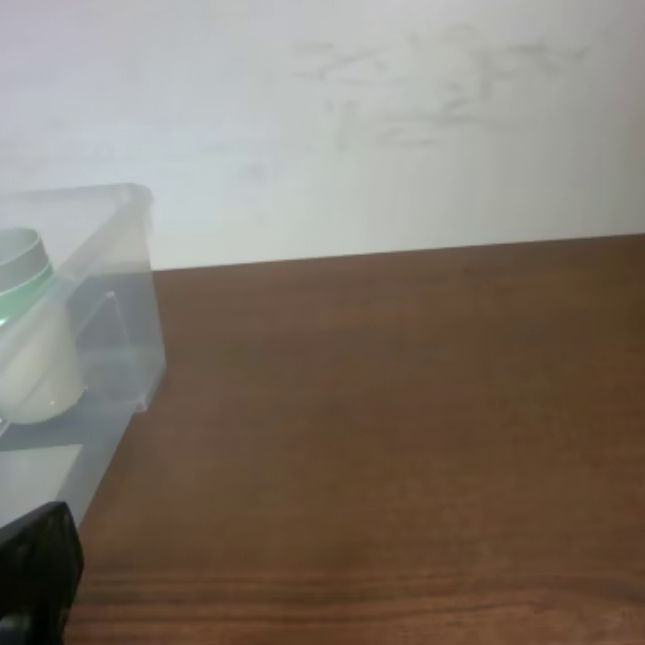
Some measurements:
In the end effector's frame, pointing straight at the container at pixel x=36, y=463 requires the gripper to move down.
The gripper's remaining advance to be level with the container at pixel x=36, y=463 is 0.150 meters.
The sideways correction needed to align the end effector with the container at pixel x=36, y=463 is 0.154 meters to the left.
